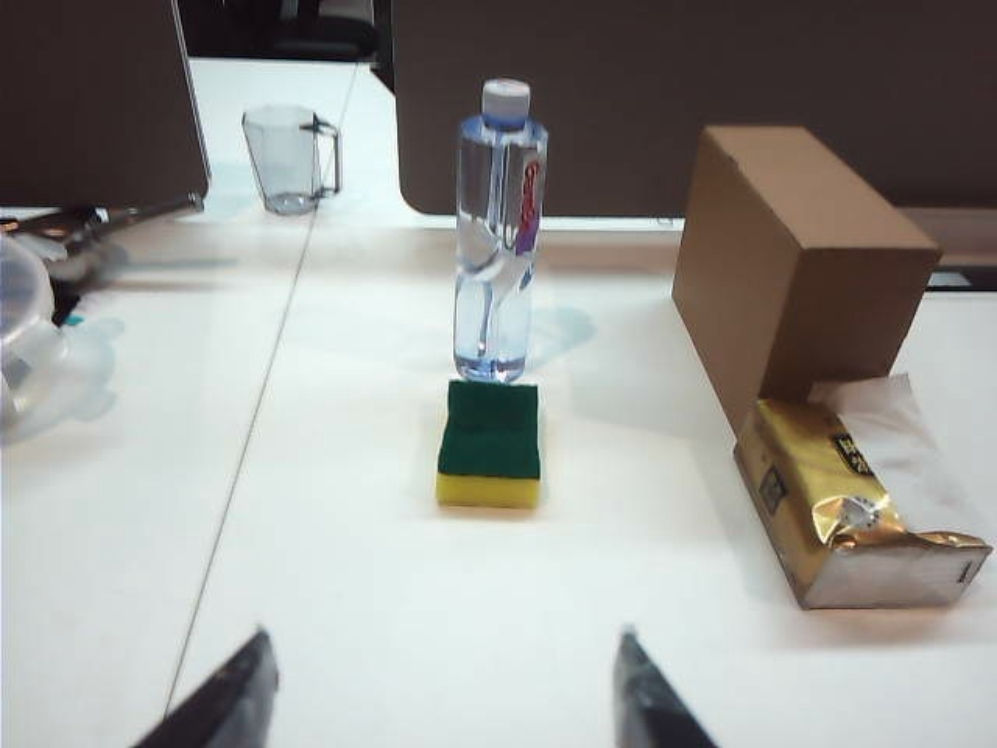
Which way must you shift to be aligned with the upright brown cardboard box at column 796, row 264: left or right?

Right

What's the approach-axis offset to the upright brown cardboard box at column 796, row 264 from the fingertips?

~36.3 cm

In the direction the fingers point, how far is the yellow sponge at column 488, row 444 ahead of the jaws?

~34.4 cm

Tell me which way, left or right, the TCP should go for the silvery tissue pack at column 854, row 508.

Right

Tell me the distance from the camera to the silvery tissue pack at column 854, row 508.

~41.4 cm

